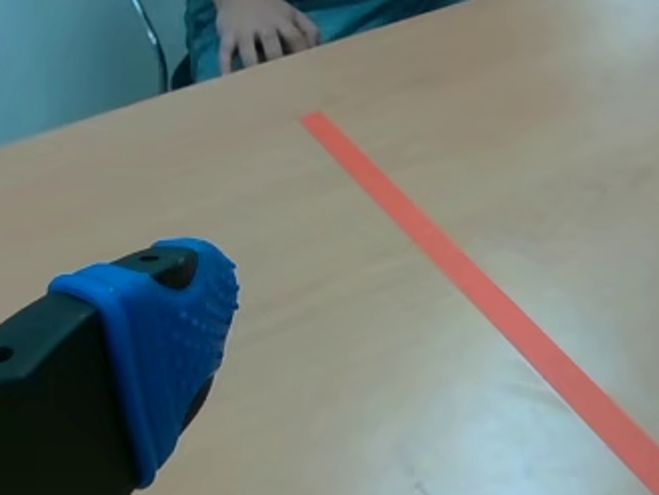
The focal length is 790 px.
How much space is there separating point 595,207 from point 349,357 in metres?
0.19

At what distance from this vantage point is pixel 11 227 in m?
0.54

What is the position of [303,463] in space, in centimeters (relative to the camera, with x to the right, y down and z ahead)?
(-1.2, 10.3, 37.9)

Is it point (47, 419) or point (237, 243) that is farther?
point (237, 243)

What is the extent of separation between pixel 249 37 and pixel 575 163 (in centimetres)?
44.4

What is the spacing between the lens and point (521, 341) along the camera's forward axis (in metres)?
0.42

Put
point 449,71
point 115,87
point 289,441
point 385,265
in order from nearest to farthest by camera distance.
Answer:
point 289,441, point 385,265, point 449,71, point 115,87

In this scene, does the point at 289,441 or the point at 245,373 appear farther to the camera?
the point at 245,373

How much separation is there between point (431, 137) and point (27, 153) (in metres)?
0.29

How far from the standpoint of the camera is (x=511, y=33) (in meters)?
0.67

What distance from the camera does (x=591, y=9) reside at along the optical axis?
698 mm

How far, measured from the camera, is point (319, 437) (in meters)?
0.39

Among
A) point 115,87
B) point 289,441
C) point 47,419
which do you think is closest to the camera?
point 47,419

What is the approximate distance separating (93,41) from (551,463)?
0.90 meters

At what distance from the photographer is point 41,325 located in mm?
94

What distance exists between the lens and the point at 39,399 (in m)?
0.09

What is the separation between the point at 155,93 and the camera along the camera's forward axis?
3.799 ft

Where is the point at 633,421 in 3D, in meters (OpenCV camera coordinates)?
(0.149, 0.086, 0.372)

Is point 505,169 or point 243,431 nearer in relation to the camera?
point 243,431

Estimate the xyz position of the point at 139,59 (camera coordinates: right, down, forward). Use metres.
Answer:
(-0.260, -0.261, 1.120)

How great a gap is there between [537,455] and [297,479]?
113mm

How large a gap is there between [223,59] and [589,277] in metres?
0.56

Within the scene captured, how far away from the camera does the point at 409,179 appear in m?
0.53
